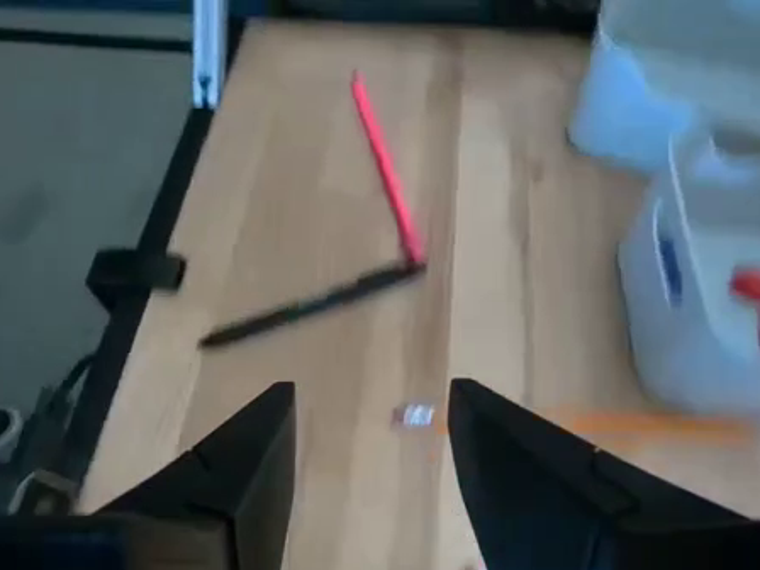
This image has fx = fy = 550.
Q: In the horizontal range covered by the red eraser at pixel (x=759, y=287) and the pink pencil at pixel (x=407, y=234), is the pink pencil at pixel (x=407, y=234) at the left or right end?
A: Left
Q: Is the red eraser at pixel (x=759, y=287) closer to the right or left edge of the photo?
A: Right
